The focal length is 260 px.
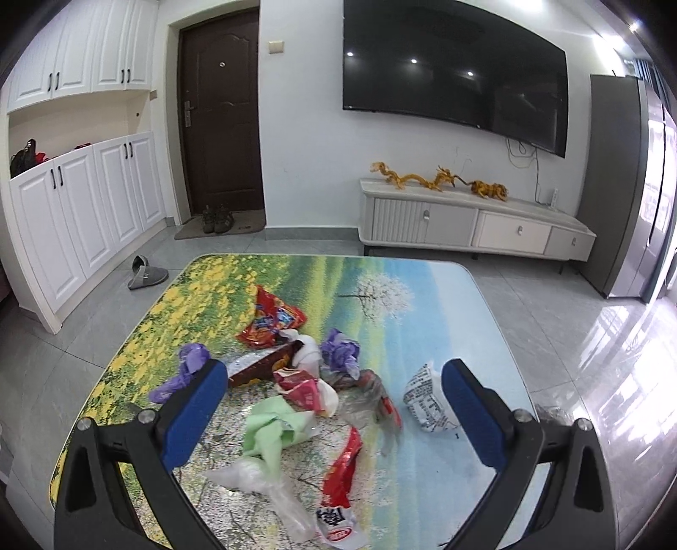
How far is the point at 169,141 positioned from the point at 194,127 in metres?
0.268

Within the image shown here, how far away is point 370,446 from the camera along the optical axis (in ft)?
0.703

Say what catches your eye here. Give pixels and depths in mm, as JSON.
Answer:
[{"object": "wrappers", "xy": [313, 394], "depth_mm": 236}, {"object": "table", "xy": [423, 271], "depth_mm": 473}]

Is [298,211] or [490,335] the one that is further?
[298,211]

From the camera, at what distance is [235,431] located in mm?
222

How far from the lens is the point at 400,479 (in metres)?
0.182

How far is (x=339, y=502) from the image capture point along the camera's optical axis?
5.77 inches

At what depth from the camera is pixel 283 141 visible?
1330 mm

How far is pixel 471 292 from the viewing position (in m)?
0.419

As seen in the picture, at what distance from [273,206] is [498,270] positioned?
4.851 ft

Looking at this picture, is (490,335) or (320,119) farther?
(320,119)

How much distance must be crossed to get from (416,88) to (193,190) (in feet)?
6.782

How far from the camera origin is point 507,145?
3.973ft

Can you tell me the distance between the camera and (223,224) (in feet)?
5.910

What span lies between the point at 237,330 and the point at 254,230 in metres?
1.602

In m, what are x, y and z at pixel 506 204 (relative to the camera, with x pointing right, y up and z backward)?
(1.022, 0.486, -1.251)

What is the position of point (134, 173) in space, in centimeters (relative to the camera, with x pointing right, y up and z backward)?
(-157.6, 88.2, -145.2)
